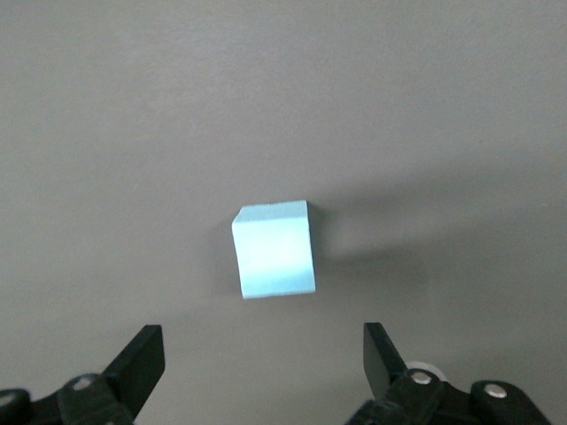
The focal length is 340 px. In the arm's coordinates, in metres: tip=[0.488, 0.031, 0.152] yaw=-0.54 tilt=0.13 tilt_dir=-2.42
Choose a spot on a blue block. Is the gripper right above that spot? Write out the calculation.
Blue block: pixel (272, 241)
Spot straight below the gripper: (277, 272)
Error right in the picture ≈ -0.004 m
Error up in the picture ≈ 0.024 m
Picture right, in the arm's axes = (cos(yaw), sin(yaw)) = (cos(-0.54), sin(-0.54)) = (0.858, -0.514)
Picture up, in the arm's axes = (-sin(yaw), cos(yaw)) = (0.514, 0.858)
Move = error right × picture right + error up × picture up = -0.004 × (0.858, -0.514) + 0.024 × (0.514, 0.858) = (0.009, 0.023) m
New position = tip + move = (0.488, 0.031) + (0.009, 0.023) = (0.497, 0.054) m
Length of the move = √(0.009² + 0.023²) = 0.025 m
Lined up (within 0.02 m)? 0.025 ≥ 0.02, so no
